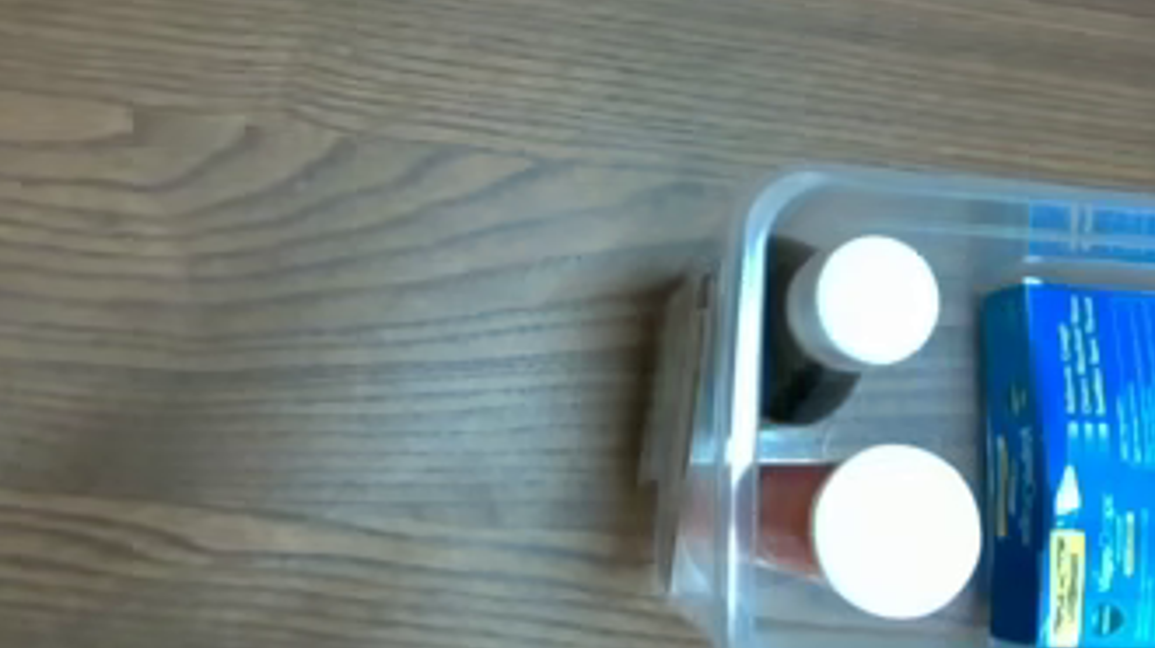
Operator: Could you figure out which of the white cap at column 894, row 513 and the blue box at column 1125, row 453 is farther away?
Robot: The blue box.
Operator: Tell me if the white cap at column 894, row 513 is wider than 7.6 centimetres.
Robot: No.
